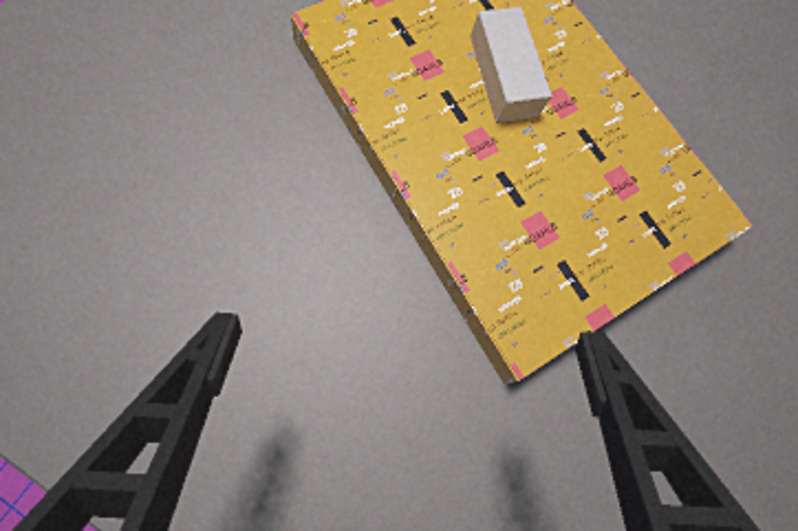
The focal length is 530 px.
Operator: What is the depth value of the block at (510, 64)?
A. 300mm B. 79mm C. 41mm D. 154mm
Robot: A
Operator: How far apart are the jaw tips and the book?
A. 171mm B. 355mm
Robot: A
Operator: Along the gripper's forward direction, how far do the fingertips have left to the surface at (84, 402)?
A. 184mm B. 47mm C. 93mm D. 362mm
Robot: B
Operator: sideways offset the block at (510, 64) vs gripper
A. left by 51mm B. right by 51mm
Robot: B
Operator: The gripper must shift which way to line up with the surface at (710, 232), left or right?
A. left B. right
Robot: B
